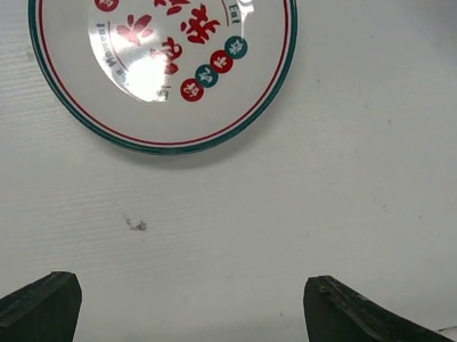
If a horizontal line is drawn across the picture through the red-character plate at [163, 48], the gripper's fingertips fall below it.
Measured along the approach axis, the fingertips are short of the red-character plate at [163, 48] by 9.8 in.
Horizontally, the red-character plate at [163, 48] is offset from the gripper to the left.
